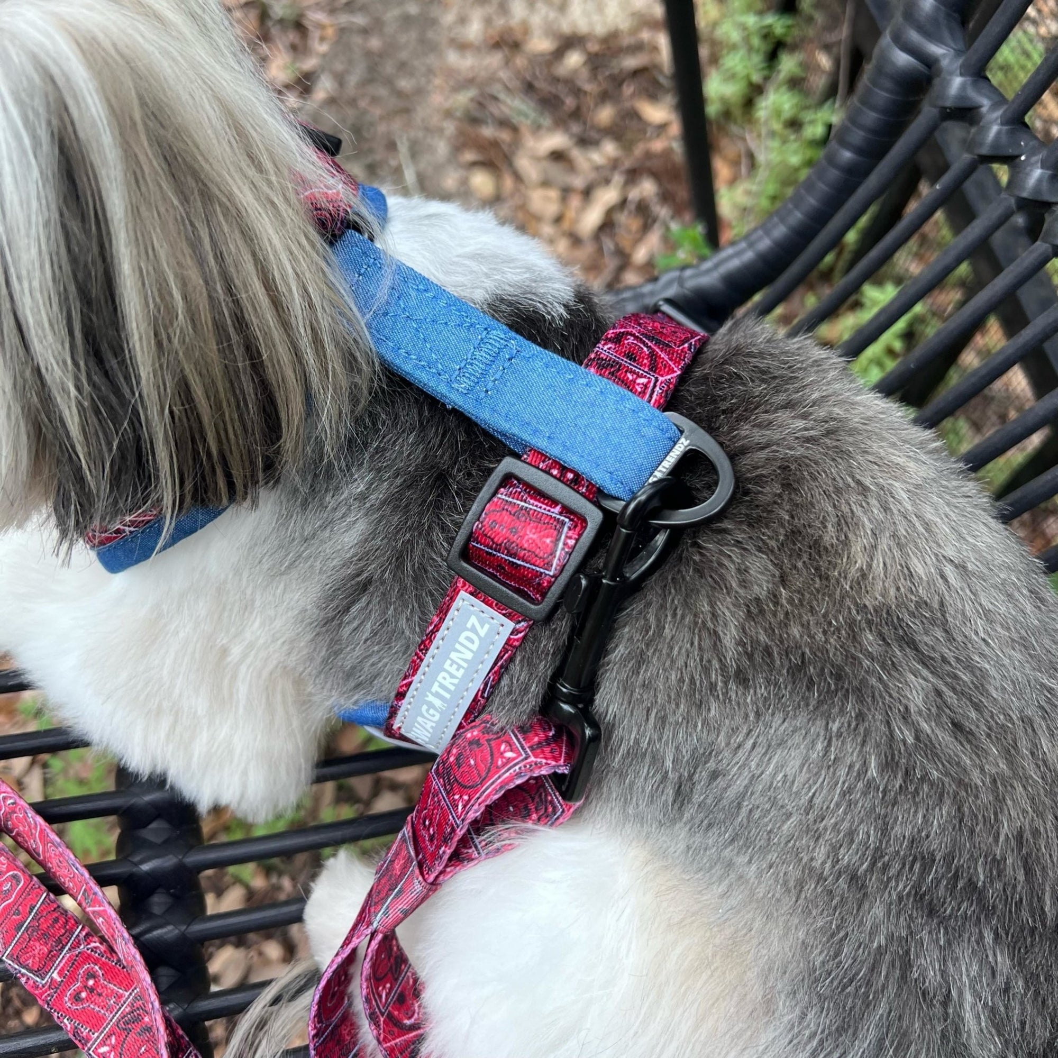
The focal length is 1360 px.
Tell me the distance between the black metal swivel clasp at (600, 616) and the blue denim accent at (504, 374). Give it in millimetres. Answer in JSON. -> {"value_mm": 52}
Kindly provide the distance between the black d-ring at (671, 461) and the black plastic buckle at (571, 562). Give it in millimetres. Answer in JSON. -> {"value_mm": 28}
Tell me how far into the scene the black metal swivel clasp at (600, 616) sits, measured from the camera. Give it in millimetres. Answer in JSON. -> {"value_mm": 269}
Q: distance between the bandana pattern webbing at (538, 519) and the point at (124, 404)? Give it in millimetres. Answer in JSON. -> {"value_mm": 83}
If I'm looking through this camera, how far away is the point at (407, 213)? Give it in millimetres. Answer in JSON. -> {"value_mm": 319}
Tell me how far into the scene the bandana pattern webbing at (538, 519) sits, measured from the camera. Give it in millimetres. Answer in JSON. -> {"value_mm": 274}
